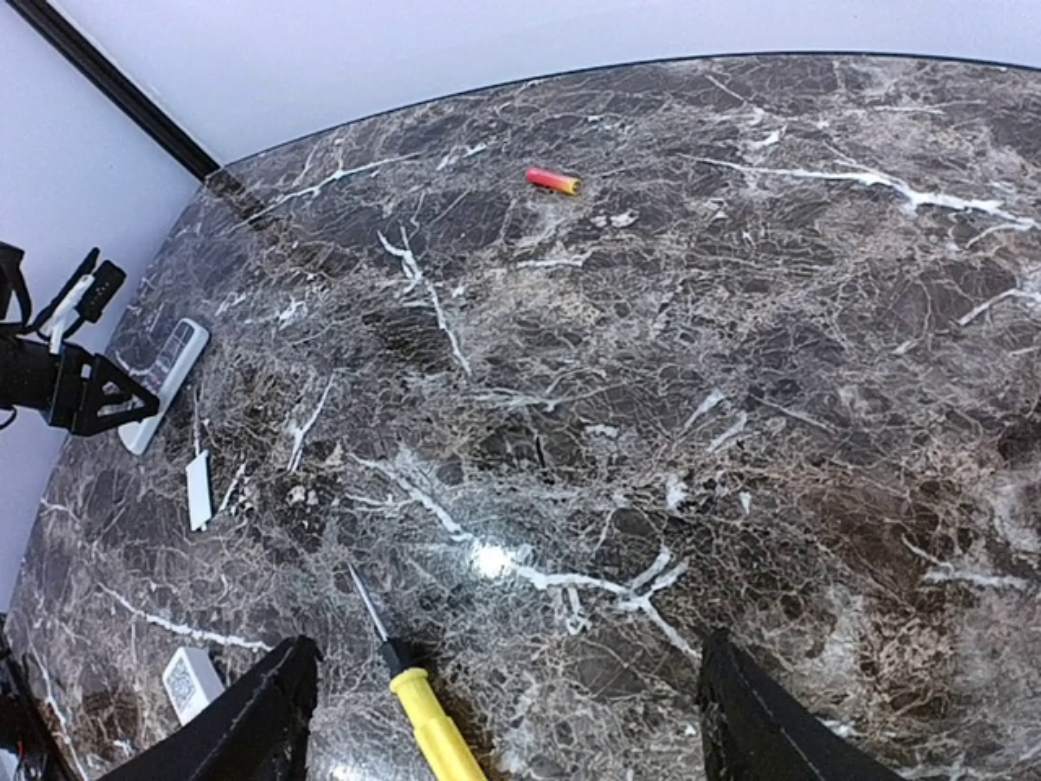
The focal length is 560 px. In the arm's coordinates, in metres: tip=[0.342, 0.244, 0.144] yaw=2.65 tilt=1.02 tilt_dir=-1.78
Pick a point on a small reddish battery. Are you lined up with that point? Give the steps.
Small reddish battery: pixel (540, 178)
Where the gripper would land if lowered vertically: (646, 672)
Offset right in the picture: about -0.031 m
Offset up in the picture: about 0.291 m
Picture right, in the arm's axes = (cos(yaw), sin(yaw)) = (cos(2.65), sin(2.65)) = (-0.882, 0.472)
Picture up, in the arm's axes = (-sin(yaw), cos(yaw)) = (-0.472, -0.882)
Move = offset right * picture right + offset up * picture up = -0.031 * (-0.882, 0.472) + 0.291 * (-0.472, -0.882) = (-0.110, -0.271) m
Goal = tip + move = (0.342, 0.244) + (-0.110, -0.271) = (0.232, -0.027) m
Length of the move = sqrt((-0.110)^2 + (-0.271)^2) = 0.292 m
Lined up (within 0.02 m)? 0.292 >= 0.02, so no
